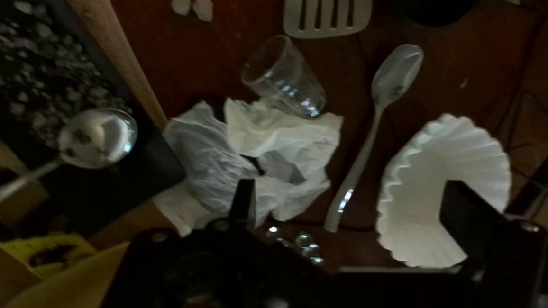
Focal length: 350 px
measured distance the black bowl near column 434, row 2 to the silver spoon near column 99, row 136 ... 12.3 inches
sensor-to-black bowl near column 434, row 2 distance ... 12.5 inches
pixel column 527, row 166 depth ... 16.8 inches
the silver spoon near column 99, row 136 vs pixel column 497, row 9 farther ... pixel column 497, row 9
measured depth of the black tray near column 140, row 189 ... 11.4 inches
